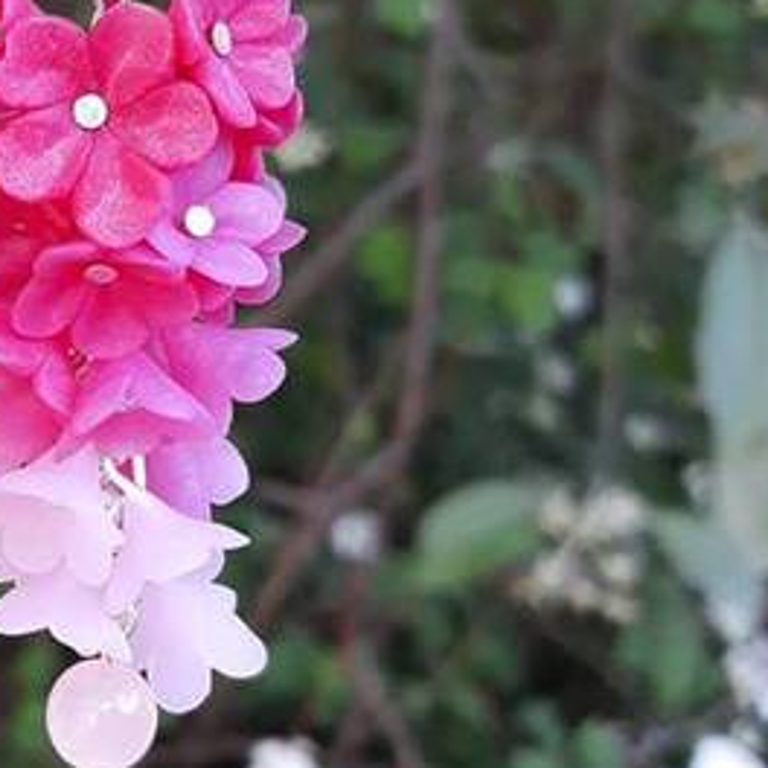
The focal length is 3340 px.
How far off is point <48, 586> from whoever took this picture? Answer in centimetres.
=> 22.3 centimetres
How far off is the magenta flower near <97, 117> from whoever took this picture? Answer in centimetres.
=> 21.5 centimetres
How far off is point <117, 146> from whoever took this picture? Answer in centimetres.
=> 21.4 centimetres
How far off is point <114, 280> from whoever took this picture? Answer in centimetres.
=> 21.8 centimetres
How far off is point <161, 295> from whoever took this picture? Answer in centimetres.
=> 21.8 centimetres
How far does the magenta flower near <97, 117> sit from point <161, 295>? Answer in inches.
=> 0.5 inches
